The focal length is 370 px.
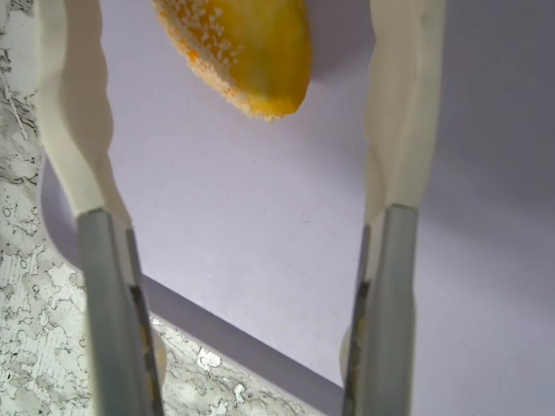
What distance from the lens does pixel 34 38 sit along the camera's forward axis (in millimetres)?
191

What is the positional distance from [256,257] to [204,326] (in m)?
0.04

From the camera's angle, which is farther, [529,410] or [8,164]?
[8,164]

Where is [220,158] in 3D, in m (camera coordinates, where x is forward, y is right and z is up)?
(0.172, -0.027, 0.021)

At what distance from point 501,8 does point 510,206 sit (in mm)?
67

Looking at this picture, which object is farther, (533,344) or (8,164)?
(8,164)

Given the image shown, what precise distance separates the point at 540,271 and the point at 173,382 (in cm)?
18.4

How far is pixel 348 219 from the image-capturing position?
0.532 feet

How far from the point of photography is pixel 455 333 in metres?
0.16

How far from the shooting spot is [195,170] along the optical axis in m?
0.18

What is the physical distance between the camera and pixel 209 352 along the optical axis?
0.636ft

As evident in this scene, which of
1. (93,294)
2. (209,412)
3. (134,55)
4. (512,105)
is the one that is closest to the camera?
(93,294)

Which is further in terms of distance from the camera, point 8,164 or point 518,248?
point 8,164

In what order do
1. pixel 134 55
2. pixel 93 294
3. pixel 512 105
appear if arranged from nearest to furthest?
pixel 93 294
pixel 512 105
pixel 134 55

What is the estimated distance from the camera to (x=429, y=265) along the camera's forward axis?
157 millimetres

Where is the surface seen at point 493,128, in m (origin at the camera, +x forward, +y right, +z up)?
(0.145, 0.081, 0.027)

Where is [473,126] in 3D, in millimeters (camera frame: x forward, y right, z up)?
(146, 74, 29)

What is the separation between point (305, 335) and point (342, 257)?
41 mm

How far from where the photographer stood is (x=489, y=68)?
0.14 m

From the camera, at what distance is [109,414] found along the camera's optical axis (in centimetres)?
6.2

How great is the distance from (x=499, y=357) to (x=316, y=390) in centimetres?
7.9

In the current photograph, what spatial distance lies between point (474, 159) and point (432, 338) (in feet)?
0.24

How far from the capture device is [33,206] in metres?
0.21
